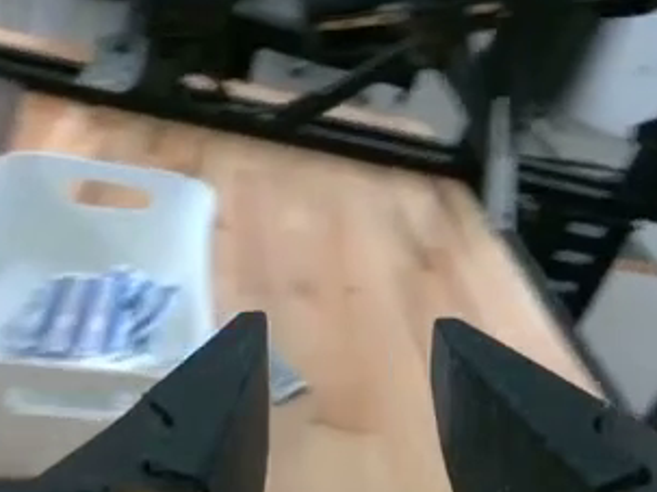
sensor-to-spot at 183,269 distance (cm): 44.1
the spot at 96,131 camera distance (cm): 65.8
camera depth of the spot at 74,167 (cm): 44.5
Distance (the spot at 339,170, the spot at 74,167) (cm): 32.9
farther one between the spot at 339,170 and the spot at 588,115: spot at 588,115
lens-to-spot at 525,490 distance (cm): 7.6
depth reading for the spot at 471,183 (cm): 77.1
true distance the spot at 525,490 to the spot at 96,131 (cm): 64.5
